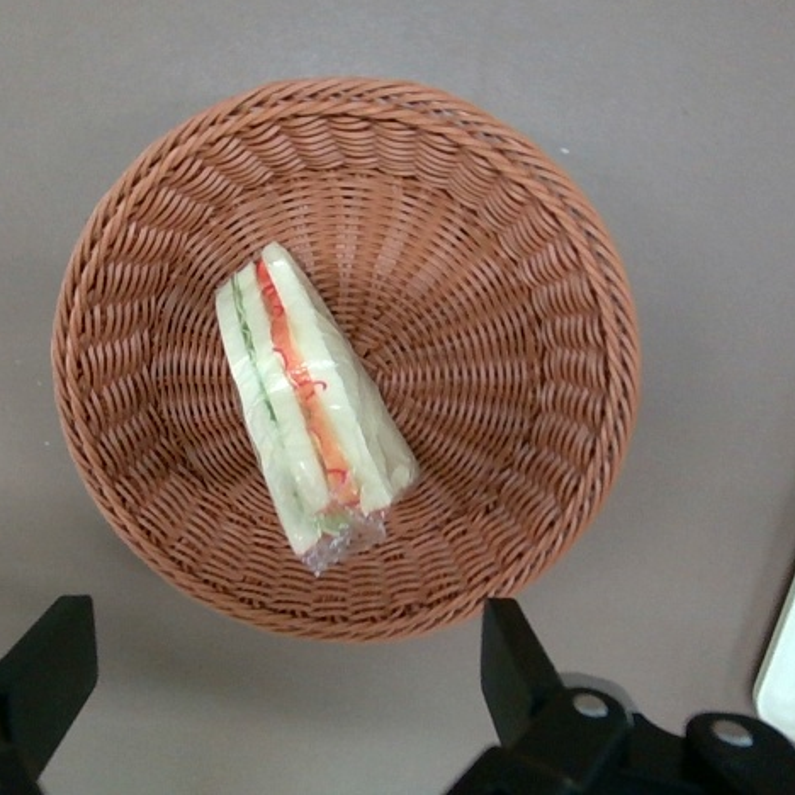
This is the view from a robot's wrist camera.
The round reddish-brown wicker basket: how wide? Round it. Write numbers in words.

Twenty-nine centimetres.

Distance of the sandwich from the lens? Round it. Write numbers in words.

Twenty-nine centimetres.

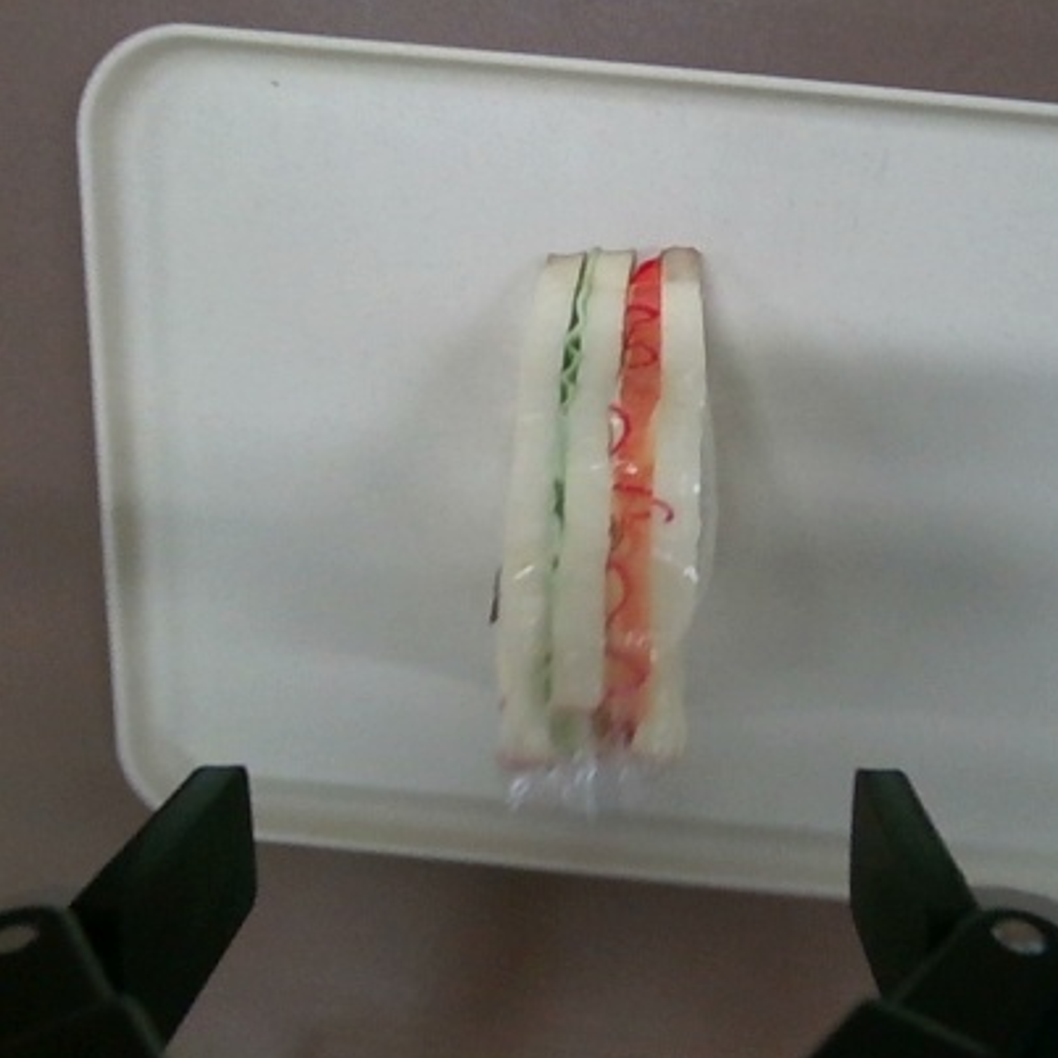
The pale triangular sandwich wedge: how wide? Round it. Write numbers in words.

Five centimetres.

Distance of the pale triangular sandwich wedge from the lens? Round it. Write numbers in words.

Twenty-six centimetres.

